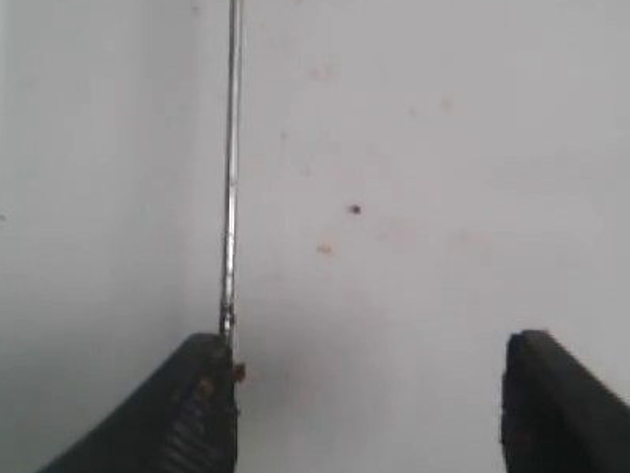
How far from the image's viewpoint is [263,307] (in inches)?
6.64

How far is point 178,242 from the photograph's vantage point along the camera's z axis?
175mm

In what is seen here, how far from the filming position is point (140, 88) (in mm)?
180

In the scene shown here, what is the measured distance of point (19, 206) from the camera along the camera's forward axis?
0.19 meters

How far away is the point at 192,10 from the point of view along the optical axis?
177mm

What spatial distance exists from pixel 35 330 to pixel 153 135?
5.2 centimetres

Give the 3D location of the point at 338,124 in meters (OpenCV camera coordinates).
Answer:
(0.005, -0.024, 0.164)

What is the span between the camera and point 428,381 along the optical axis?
0.516ft

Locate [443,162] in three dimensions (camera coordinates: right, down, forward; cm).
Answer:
(2.6, -1.5, 15.7)

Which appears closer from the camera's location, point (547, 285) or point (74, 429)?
point (547, 285)

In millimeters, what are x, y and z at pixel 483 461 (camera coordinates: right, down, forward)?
(33, 44, 154)

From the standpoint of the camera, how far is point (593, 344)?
5.80 inches

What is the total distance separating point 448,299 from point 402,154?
0.03m

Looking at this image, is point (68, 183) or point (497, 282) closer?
point (497, 282)

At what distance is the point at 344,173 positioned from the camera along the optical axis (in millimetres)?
164

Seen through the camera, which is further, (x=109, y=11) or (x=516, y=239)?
(x=109, y=11)

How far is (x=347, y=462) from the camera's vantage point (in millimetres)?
162

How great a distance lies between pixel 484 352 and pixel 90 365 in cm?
8.8

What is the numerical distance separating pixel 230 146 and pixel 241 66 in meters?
0.02
